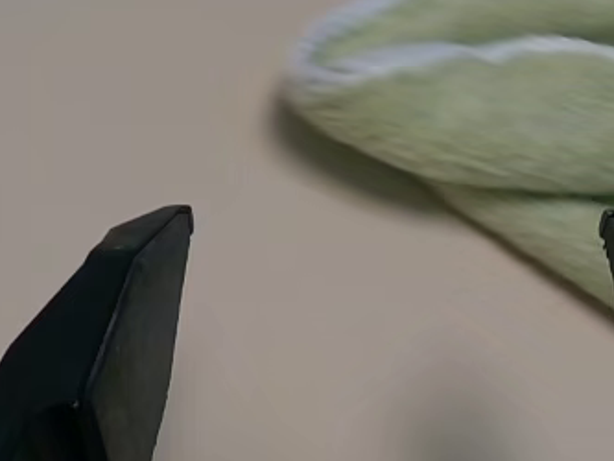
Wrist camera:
Estimate the camera's range to the spot at (482, 377). Measure in cm. Roughly is fine. Just the number.
Answer: 19
Along the viewing direction, how far away is the spot at (30, 380) in cm? Roughly is fine. Just the number.
Answer: 8
From where the camera sits, does the spot at (520, 148) lie nearer than the spot at (133, 413)? Reply YES or NO.
Answer: NO.
From the camera, how far is the spot at (415, 89) in cm? Roughly is fine. Just the number.
Answer: 21
Depth to the spot at (61, 218), please. Measure in cm. Roughly is fine. Just the number.
Answer: 21
Please tell me the depth of the spot at (347, 118) as seen from the camera. Measure in cm. Roughly is fine. Just the number.
Answer: 21
